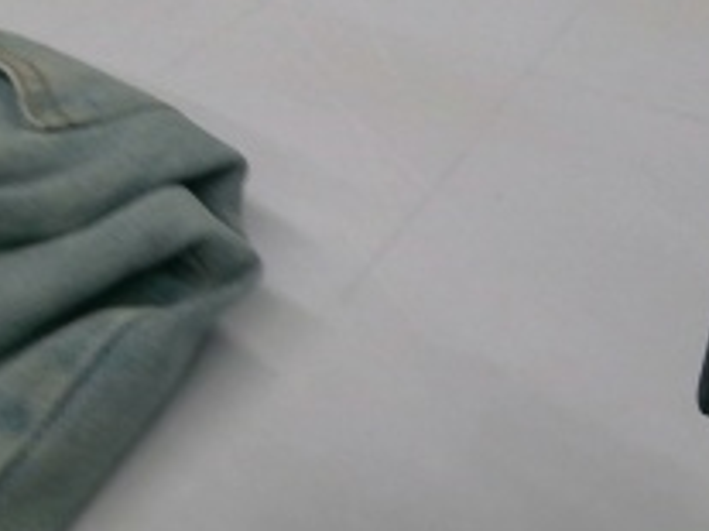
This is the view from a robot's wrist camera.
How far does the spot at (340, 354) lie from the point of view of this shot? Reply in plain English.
The spot at (340, 354) is at a depth of 0.186 m.

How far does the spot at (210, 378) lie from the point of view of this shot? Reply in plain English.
The spot at (210, 378) is at a depth of 0.179 m.

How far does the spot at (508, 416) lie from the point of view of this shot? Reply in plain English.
The spot at (508, 416) is at a depth of 0.176 m.

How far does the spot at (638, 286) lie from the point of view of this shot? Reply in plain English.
The spot at (638, 286) is at a depth of 0.208 m.

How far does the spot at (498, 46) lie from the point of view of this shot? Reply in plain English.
The spot at (498, 46) is at a depth of 0.297 m.

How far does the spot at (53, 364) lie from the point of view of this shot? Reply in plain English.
The spot at (53, 364) is at a depth of 0.155 m.

